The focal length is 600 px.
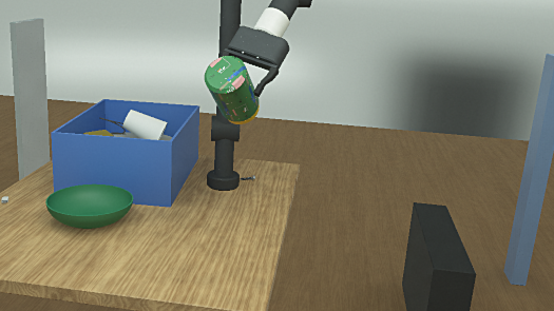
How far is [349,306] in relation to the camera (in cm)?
281.0

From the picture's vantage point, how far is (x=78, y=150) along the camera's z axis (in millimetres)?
1446

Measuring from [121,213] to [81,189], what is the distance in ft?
0.595

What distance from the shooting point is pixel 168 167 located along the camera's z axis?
1448 millimetres

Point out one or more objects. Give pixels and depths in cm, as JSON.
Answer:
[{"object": "cup", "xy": [145, 125], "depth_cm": 162.8}, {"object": "jar", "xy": [232, 90], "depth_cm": 108.4}, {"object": "bowl", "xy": [89, 205], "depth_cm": 142.6}]

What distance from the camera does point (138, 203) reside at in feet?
4.858

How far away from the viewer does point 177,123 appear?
71.79 inches

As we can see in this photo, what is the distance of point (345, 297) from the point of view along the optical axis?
287.9 centimetres

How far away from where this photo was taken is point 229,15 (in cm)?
147.1

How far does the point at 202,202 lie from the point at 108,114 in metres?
0.513

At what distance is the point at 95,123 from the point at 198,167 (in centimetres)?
33.1

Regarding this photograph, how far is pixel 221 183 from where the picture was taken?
5.256 ft

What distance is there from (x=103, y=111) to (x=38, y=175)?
29.6 cm

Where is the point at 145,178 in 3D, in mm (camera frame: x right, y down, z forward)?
(-325, 57, 1460)

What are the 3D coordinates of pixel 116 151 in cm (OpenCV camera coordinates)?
(-39.2, -1.0, 144.2)
